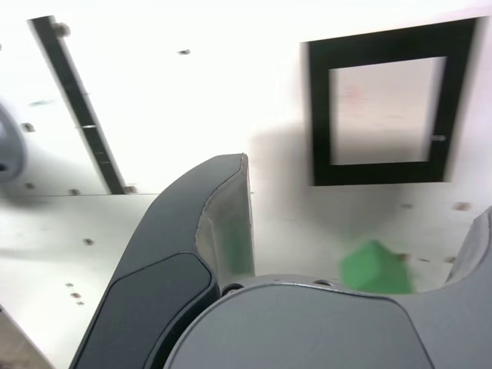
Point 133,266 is 164 mm above the work surface.
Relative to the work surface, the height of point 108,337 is 181 mm.
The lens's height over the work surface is 209 mm.
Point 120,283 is 169 mm above the work surface.
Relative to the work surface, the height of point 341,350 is 180 mm.
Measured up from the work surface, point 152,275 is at 166 mm.
